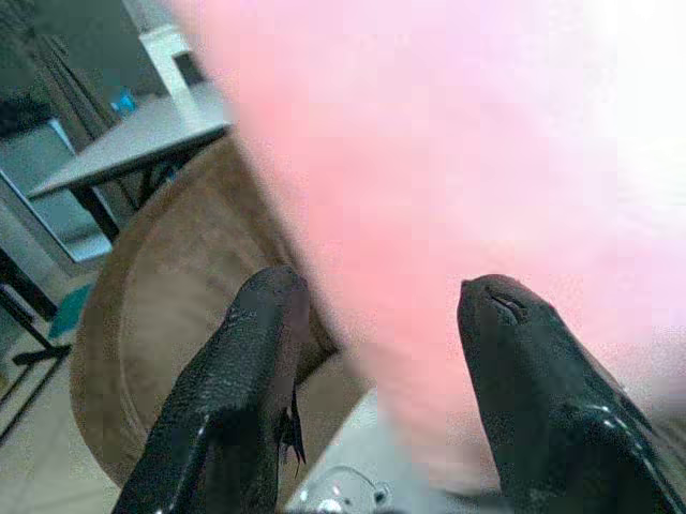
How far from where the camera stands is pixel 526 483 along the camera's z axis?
0.227 ft

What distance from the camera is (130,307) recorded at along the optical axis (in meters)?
0.528

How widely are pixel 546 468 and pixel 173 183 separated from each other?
26.28 inches

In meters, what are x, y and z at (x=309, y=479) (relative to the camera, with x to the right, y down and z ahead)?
(-0.038, 0.215, 0.420)

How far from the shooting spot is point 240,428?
0.060 m

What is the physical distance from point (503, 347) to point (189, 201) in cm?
60.0

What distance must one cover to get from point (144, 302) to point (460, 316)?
517mm

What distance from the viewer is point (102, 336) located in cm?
51.0

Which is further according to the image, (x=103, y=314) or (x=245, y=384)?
(x=103, y=314)

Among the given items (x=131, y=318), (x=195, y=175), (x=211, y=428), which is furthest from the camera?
(x=195, y=175)

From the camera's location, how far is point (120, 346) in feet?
1.656

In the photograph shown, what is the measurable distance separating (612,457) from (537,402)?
0.036 feet

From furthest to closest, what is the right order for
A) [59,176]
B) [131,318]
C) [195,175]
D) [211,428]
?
[59,176] → [195,175] → [131,318] → [211,428]

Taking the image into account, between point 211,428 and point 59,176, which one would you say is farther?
point 59,176

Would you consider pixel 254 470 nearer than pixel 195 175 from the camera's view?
Yes

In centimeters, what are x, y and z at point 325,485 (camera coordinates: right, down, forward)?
(-2.0, 20.1, 38.2)

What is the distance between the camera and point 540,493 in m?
0.067

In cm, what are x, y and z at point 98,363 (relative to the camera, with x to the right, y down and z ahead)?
(-28.6, 12.3, 49.6)

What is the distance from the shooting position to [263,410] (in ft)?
0.205

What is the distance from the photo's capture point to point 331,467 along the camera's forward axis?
396mm

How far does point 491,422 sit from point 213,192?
59.7cm

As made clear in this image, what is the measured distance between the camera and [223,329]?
0.237 ft

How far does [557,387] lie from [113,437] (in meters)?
0.536
